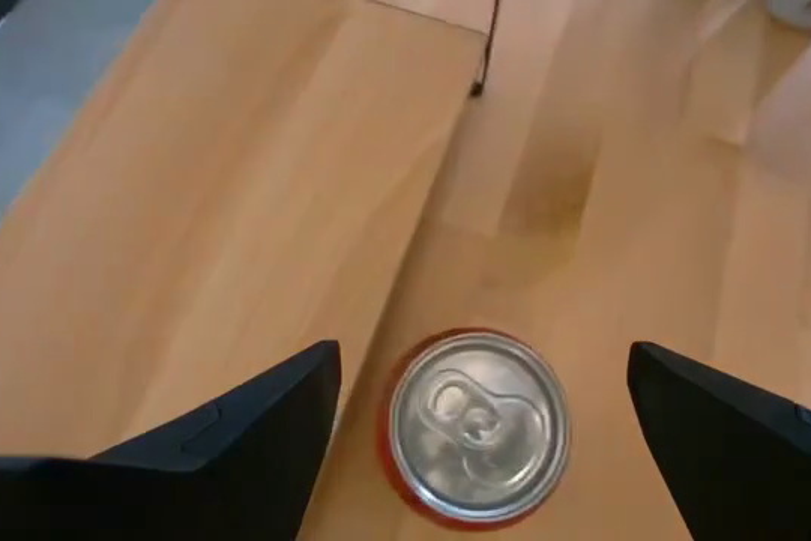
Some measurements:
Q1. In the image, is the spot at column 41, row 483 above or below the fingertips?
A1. below

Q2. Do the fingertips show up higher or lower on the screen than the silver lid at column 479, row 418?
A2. higher

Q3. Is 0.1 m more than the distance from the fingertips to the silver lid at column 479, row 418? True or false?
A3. false

